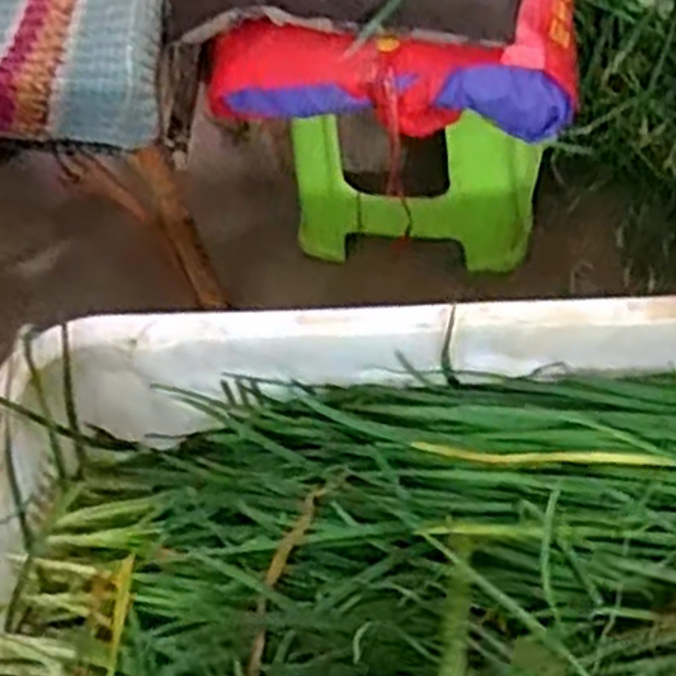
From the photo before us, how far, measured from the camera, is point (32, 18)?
982mm

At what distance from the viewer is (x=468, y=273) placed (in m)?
1.167

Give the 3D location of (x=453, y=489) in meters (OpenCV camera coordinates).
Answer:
(0.076, 0.100, 0.639)

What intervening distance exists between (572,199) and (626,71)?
193 millimetres

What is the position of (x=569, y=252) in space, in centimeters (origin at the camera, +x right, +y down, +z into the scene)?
(28.0, -10.3, 116.7)

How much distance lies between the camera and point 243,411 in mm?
746

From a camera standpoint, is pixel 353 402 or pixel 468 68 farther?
pixel 468 68

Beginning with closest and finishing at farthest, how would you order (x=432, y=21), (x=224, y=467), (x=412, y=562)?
1. (x=412, y=562)
2. (x=224, y=467)
3. (x=432, y=21)

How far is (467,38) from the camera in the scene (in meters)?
0.875

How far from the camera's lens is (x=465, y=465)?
0.645 meters

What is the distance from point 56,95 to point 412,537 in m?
0.532

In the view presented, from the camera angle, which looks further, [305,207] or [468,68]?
[305,207]

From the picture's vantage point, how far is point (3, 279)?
125.1 centimetres

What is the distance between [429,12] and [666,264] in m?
0.458

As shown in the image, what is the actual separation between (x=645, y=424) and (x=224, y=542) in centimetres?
29.1

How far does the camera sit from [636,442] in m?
0.639

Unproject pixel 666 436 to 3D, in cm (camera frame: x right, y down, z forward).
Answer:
(21.7, 6.5, 63.4)

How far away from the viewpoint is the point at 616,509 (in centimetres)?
60.8

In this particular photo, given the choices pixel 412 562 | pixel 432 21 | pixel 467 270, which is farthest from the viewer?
pixel 467 270

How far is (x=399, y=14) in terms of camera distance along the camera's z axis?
2.889 feet

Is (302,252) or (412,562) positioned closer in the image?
(412,562)

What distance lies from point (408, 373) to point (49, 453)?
261 mm

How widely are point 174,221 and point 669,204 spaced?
0.598m
